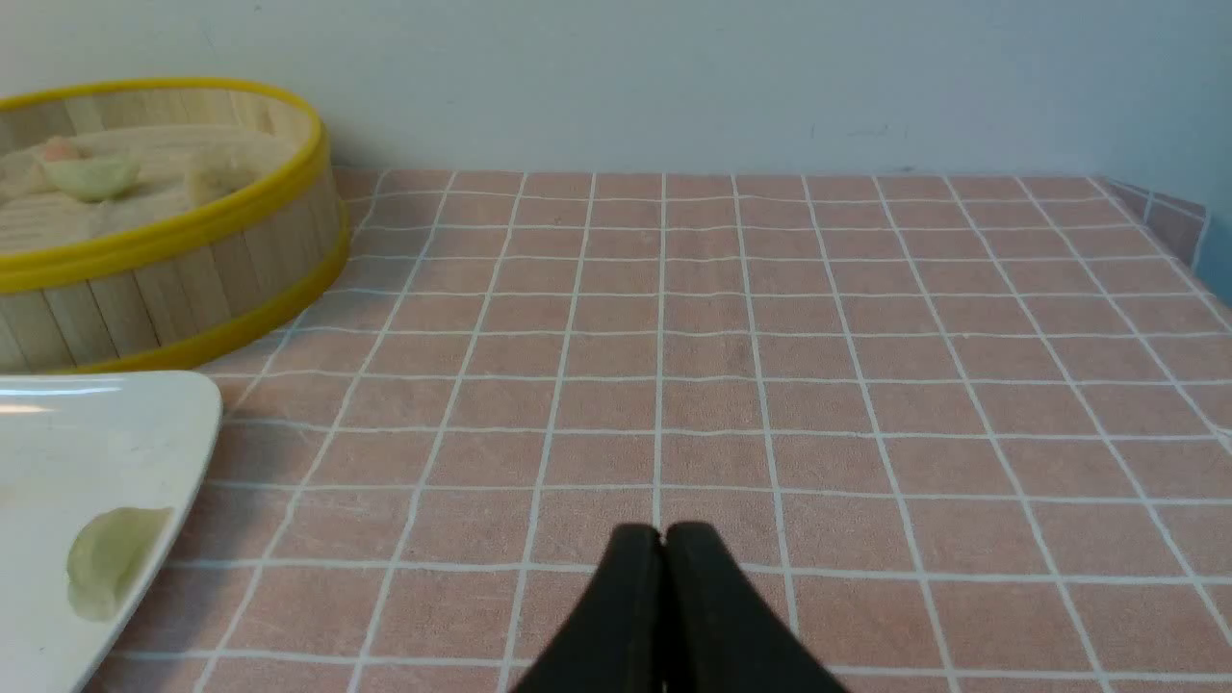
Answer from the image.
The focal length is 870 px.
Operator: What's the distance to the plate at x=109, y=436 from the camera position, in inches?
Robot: 14.6
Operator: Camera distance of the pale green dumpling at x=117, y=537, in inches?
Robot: 12.1
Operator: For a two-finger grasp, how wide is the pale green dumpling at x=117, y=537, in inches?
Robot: 0.9
